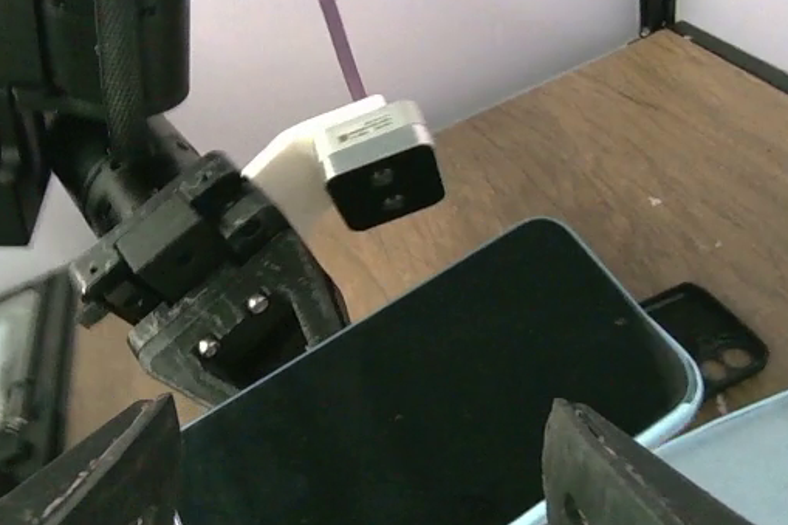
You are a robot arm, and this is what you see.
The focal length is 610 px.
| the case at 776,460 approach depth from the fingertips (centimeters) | 17.9 |
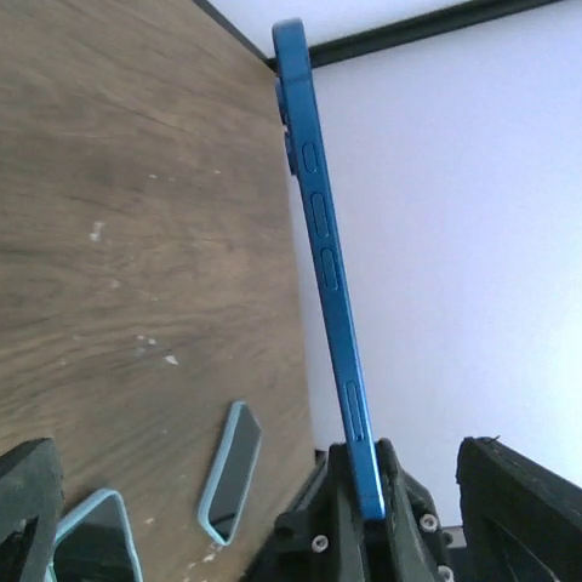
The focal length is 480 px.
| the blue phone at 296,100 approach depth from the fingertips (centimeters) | 5.0 |
